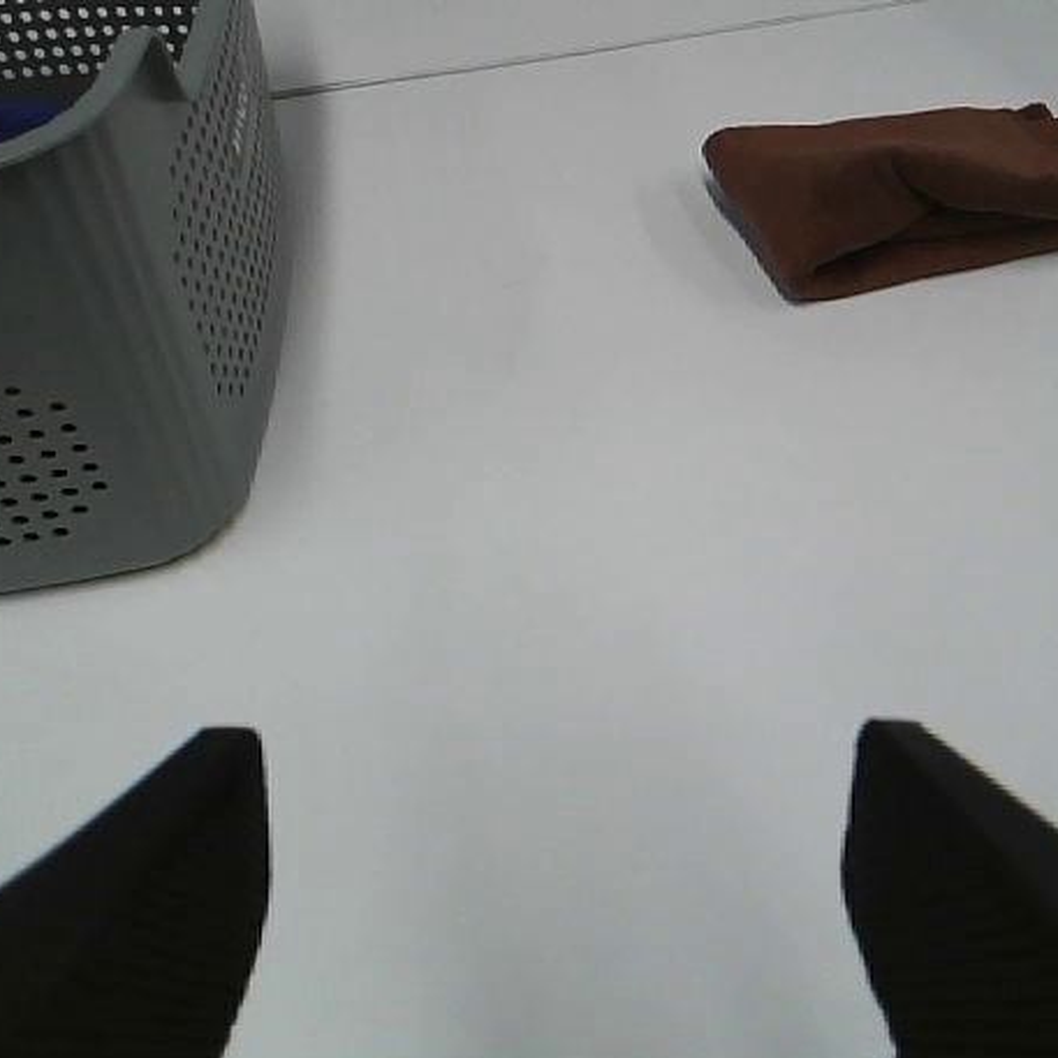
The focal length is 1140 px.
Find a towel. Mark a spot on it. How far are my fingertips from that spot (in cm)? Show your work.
Where the fingertips would meet: at (552, 805), depth ≈ 12.1 cm
Towel: at (917, 195), depth ≈ 53.8 cm
Forward = object depth − fingertip depth = 53.8 − 12.1 = 41.7 cm
Right of the fingertips ≈ 17.1 cm
Down from the fingertips ≈ -17.7 cm
Straight-line distance = √(forward² + right² + down²) = √(41.7² + 17.1² + (-17.7)²) = 48.4 cm
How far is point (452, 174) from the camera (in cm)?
62.9
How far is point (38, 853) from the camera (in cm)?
38.3
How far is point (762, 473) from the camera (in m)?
0.482
